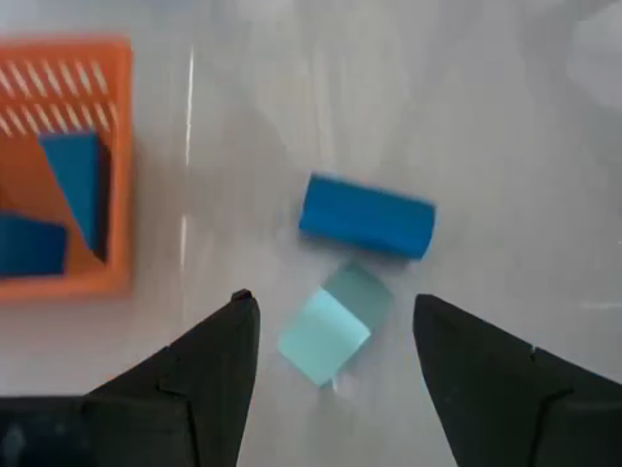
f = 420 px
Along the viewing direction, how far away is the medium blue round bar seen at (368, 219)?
about 20.3 centimetres

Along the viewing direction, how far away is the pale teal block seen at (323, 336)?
about 18.9 centimetres

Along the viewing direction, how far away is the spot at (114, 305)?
about 19.7 centimetres

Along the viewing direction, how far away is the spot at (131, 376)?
about 6.3 centimetres

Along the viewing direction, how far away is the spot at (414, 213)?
about 20.4 centimetres

